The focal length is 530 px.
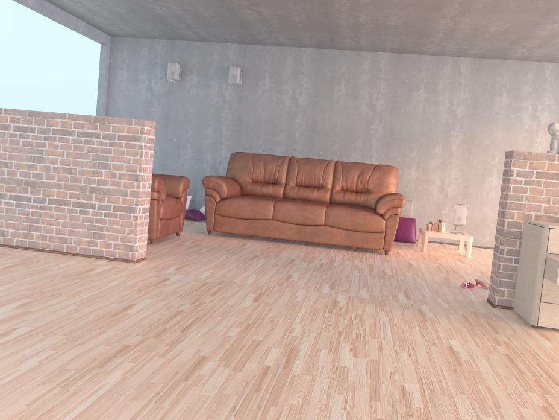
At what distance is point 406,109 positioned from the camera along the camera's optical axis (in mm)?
7128

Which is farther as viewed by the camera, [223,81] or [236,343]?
[223,81]

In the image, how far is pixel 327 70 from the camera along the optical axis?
7.27 metres

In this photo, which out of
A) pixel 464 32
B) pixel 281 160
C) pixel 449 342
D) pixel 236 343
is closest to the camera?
pixel 236 343

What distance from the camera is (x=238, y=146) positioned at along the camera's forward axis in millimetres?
7530

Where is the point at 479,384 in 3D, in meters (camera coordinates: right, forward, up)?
(0.81, 2.16, -0.71)

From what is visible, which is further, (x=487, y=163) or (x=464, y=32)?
(x=487, y=163)

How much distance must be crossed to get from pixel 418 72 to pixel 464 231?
2201mm

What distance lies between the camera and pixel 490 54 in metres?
6.70

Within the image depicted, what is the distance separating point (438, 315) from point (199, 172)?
198 inches

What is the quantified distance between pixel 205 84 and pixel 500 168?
4178 millimetres

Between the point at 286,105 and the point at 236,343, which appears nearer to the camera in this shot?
the point at 236,343

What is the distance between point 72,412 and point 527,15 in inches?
205

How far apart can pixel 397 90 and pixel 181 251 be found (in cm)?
399

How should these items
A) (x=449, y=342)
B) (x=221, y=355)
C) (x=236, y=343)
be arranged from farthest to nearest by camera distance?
(x=449, y=342) → (x=236, y=343) → (x=221, y=355)

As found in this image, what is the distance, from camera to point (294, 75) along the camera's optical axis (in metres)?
7.34

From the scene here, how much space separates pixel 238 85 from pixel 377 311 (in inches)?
195

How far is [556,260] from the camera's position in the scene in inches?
115

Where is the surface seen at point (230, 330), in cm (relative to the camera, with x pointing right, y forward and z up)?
(-24, 257, -58)

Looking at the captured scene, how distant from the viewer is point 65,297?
9.46 feet

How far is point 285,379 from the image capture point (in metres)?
2.03

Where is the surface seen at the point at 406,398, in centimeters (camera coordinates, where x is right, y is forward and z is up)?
(46, 195, -69)

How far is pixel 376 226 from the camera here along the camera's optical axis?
554 centimetres
